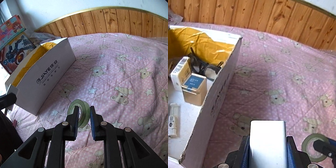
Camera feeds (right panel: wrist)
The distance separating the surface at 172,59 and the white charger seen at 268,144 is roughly 0.422 meters.
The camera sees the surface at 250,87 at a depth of 0.387 meters.
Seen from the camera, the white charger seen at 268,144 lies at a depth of 0.101 meters.
